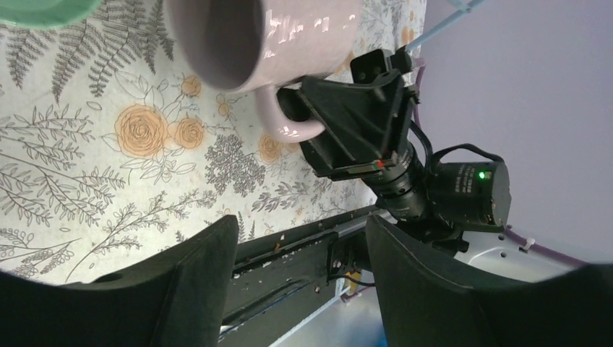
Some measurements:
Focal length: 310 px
Query: How far does the camera sit from the point at (89,114)? Tell me briefly.
Result: 0.204 meters, roughly.
Query: If I'm looking through this camera, how far away is the point at (216,33)? Tell me briefly.
Result: It's about 0.224 meters away.
Query: Estimate how far from the lens the point at (71,70) is. Tell me briefly.
Result: The depth is 0.192 meters.
Query: What's the depth to the point at (501,225)? Tell me briefly.
Result: Around 0.265 meters.
Query: Please verify whether the lens is less than 0.4 meters from the point at (540,126). Answer yes or no.
Result: No.
Query: Depth estimate for the point at (452,282), please. Tell me briefly.
Result: 0.066 meters, roughly.
